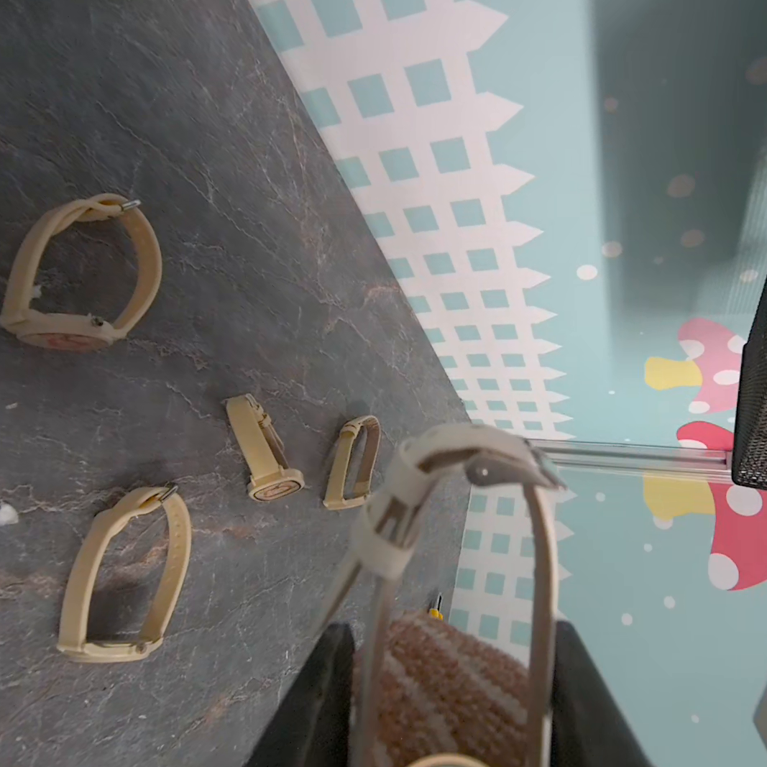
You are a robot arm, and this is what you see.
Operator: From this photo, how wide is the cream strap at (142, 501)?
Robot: 52 millimetres
